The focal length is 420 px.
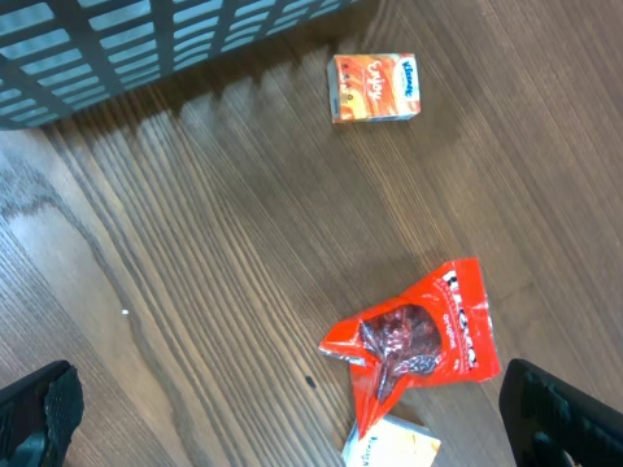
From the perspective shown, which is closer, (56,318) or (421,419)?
(56,318)

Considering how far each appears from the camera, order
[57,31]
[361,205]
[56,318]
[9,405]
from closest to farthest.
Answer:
[9,405]
[57,31]
[56,318]
[361,205]

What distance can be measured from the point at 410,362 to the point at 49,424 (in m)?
0.304

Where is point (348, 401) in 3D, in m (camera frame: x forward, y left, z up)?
(0.378, -0.033, -0.151)

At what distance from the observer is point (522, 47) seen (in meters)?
0.424

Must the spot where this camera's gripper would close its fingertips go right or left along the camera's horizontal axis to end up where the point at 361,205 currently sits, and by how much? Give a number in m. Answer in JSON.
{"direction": "right", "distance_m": 0.050}

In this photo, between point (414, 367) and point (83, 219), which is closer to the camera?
point (83, 219)

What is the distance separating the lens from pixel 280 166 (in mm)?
361

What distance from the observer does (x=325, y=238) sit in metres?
0.372

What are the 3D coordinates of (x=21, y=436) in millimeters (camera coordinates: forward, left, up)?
(74, 53, -37)

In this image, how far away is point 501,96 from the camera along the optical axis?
0.418m

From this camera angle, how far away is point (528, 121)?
1.399ft

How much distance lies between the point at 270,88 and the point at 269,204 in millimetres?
99

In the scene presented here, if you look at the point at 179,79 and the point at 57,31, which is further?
the point at 179,79

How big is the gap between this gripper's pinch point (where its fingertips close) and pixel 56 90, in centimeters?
22.1

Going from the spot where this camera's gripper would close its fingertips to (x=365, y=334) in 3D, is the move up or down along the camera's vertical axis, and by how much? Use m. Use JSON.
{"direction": "down", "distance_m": 0.047}

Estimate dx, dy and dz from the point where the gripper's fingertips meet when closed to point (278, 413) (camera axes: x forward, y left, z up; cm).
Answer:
(26.7, 2.3, -12.1)

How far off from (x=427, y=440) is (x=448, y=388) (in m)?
0.057

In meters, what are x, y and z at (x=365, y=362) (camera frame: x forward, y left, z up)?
(0.344, -0.043, -0.105)

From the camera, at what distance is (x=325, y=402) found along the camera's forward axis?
1.223 feet

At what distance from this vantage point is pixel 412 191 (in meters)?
0.393

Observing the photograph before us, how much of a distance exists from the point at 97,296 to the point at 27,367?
0.074 metres

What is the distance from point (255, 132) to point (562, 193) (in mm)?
316

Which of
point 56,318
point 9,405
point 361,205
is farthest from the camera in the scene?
point 361,205

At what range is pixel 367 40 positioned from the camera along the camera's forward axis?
381mm

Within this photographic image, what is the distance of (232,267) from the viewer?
0.351 meters

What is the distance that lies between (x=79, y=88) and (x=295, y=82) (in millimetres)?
178
